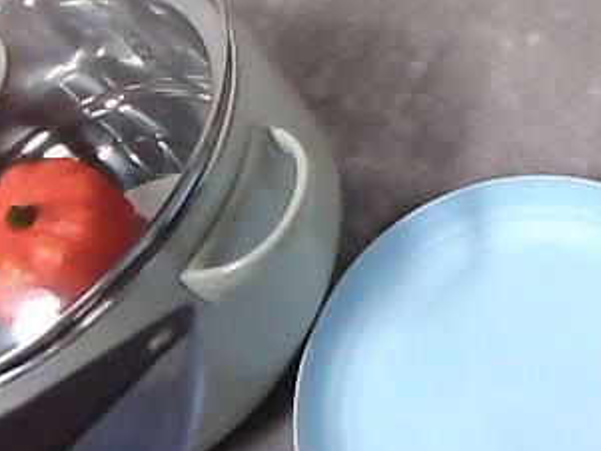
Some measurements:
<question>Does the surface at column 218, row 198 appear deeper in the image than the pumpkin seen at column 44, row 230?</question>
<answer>No.</answer>
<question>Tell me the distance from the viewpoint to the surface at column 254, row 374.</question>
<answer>Approx. 40.5cm.</answer>
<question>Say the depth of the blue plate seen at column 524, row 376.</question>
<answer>Approx. 39.4cm.</answer>
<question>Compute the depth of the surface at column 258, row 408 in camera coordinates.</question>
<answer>Approx. 44.8cm.</answer>
